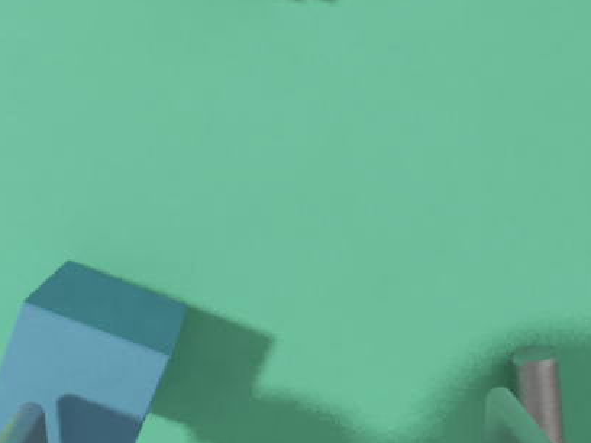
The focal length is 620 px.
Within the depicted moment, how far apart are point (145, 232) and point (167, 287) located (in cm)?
1.6

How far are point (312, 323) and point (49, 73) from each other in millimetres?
91

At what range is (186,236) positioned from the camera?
6.19 inches

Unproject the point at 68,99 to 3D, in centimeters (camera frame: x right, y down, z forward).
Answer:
(-5.5, -3.0, 14.8)

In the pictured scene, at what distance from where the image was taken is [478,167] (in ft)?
0.520

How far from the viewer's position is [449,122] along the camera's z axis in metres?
0.156

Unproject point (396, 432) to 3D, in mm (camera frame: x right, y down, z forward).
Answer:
(28, 58, 173)

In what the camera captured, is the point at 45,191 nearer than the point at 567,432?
Yes

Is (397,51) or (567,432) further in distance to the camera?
(567,432)

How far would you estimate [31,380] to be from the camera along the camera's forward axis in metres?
0.128

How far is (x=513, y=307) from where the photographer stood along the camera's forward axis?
0.167 m

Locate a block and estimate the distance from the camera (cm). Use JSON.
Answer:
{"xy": [86, 366], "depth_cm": 12.9}

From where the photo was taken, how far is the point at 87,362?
0.128 meters

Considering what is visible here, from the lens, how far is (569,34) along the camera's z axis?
15.3cm

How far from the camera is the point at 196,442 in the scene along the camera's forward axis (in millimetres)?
170

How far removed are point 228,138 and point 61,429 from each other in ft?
0.251

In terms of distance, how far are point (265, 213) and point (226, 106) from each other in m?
0.029
